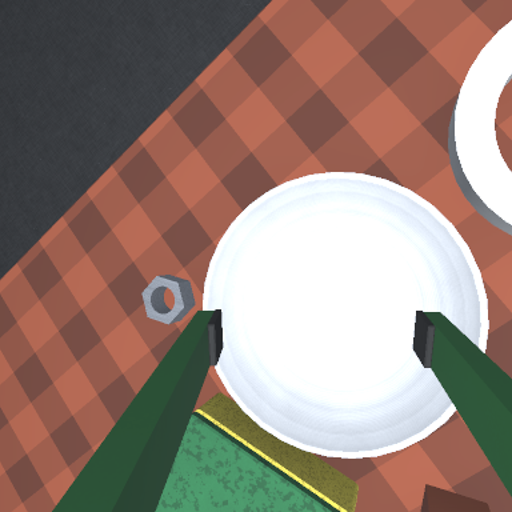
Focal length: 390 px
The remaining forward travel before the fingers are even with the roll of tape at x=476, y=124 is five centimetres.
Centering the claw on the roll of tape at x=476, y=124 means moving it seven centimetres to the right and eight centimetres up.
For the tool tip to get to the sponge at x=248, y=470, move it three centimetres to the left, nine centimetres down and two centimetres forward.
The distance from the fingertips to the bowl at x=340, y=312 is seven centimetres.
